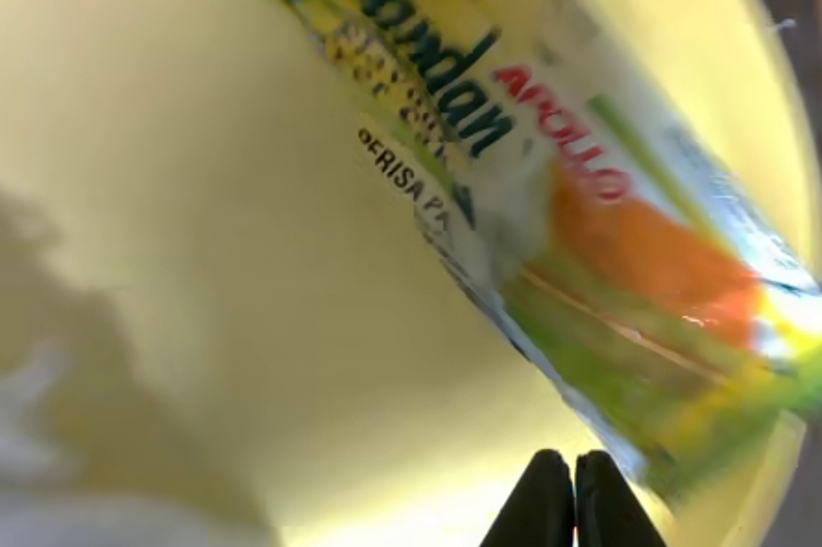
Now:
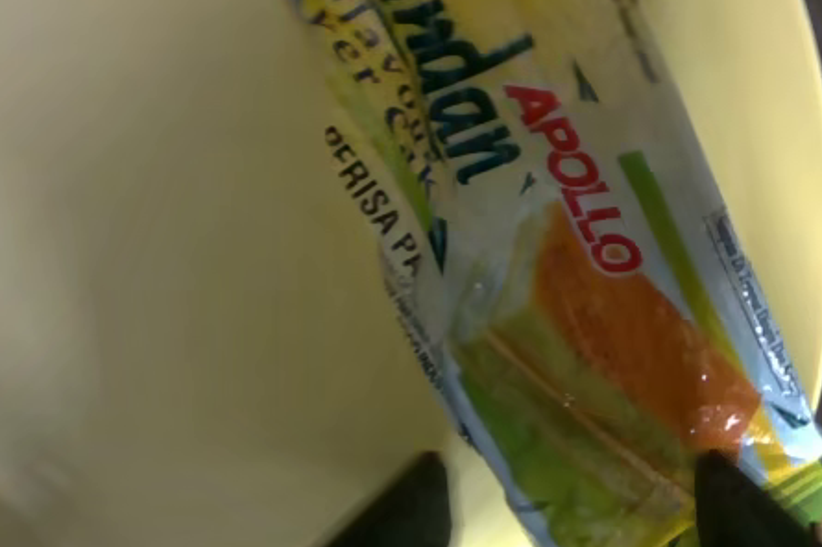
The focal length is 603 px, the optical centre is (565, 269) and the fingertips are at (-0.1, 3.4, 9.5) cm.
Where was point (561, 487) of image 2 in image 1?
[608, 384]
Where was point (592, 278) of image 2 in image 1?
[594, 208]
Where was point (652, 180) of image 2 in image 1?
[620, 114]
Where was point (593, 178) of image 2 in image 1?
[574, 126]
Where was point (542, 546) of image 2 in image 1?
[597, 427]
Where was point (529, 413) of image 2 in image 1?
[569, 328]
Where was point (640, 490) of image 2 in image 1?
[676, 377]
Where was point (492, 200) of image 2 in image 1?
[502, 165]
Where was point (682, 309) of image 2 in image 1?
[676, 217]
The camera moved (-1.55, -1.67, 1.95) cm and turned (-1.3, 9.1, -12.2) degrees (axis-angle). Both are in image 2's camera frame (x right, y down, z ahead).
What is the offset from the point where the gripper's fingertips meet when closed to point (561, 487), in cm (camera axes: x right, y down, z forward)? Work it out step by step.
In image 1: (608, 384)
Lens distortion: small
Corrected for the turn = (608, 384) rotated by (1.3, -9.1, 12.2) degrees = (489, 367)
Shift in y = 367 - 487 = -120 px
Pixels from centre = 367 - 269 = 98 px
Depth = (focal length × move down - pixels from centre × move ahead) / shift = (603 × (-1.67) - 98 × 1.95) / (-120) = (-1007.01 - 191.1) / (-120) = -1198.11 / (-120) = 10.0 cm
Right of the camera = (x - centre x) × depth / focal length = (561 - 565) × 10.0 / 603 = -0.1 cm
Down from the camera = (y - centre y) × depth / focal length = (487 - 269) × 10.0 / 603 = 3.6 cm
Offset = (right, down, depth) - fingertips = (-0.1, 3.6, 10.0) - (-0.1, 3.4, 9.5) = (0.0, 0.2, 0.5) cm
Is that point where the fingertips would close? yes
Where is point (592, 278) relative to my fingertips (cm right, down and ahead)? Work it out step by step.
In image 1: (594, 208)
Lens distortion: small
Corrected for the turn = (594, 208) rotated by (1.3, -9.1, 12.2) degrees = (512, 191)
Shift in y = 191 - 278 = -87 px
Pixels from centre = 191 - 269 = -78 px
Depth = (focal length × move down - pixels from centre × move ahead) / shift = (603 × (-1.67) - (-78) × 1.95) / (-87) = (-1007.01 - (-152.1)) / (-87) = -854.91 / (-87) = 9.8 cm
Right of the camera = (x - centre x) × depth / focal length = (592 - 565) × 9.8 / 603 = 0.4 cm
Down from the camera = (y - centre y) × depth / focal length = (278 - 269) × 9.8 / 603 = 0.1 cm
Offset = (right, down, depth) - fingertips = (0.4, 0.1, 9.8) - (-0.1, 3.4, 9.5) = (0.5, -3.3, 0.3) cm
Is that point where the fingertips would close? no
